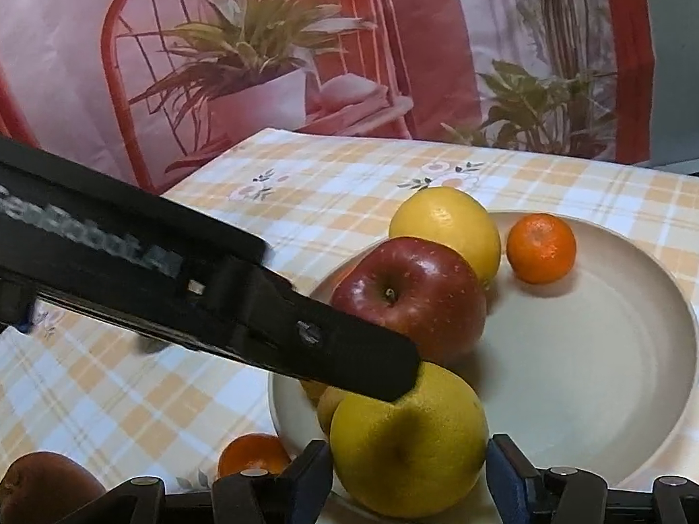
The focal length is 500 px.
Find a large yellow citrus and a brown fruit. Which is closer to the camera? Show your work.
Large yellow citrus: pixel (441, 215), depth ≈ 24.6 cm
Brown fruit: pixel (41, 489), depth ≈ 16.8 cm
Depths: 16.8 < 24.6
Closer to the camera: brown fruit
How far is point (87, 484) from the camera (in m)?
0.189
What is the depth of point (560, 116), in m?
0.799
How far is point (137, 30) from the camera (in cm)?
50.0
